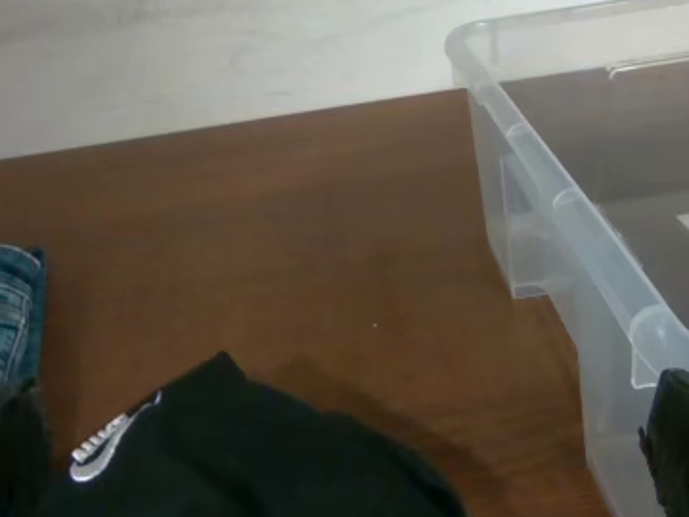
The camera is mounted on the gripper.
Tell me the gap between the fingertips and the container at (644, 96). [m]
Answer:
About 0.332 meters from the container at (644, 96).
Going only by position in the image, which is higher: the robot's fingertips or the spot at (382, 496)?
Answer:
The robot's fingertips are higher in the image.
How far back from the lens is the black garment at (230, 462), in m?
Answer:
Depth: 0.237 meters.
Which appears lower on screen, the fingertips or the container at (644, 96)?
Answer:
The fingertips are lower in the picture.
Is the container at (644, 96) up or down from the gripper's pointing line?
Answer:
Move down.
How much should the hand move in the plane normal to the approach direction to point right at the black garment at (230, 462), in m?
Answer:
Move 0.047 meters left and 0.126 meters down.
